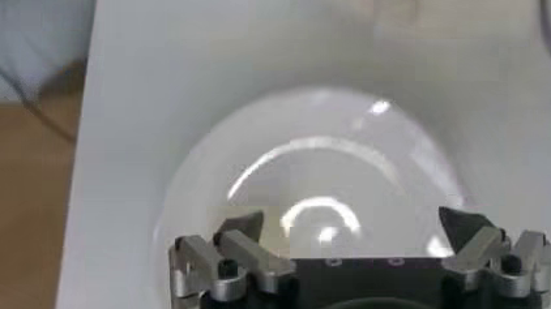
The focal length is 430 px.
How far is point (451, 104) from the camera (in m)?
0.477
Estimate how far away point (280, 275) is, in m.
0.149
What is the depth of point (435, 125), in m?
0.473
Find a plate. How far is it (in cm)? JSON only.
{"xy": [307, 154], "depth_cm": 43.1}
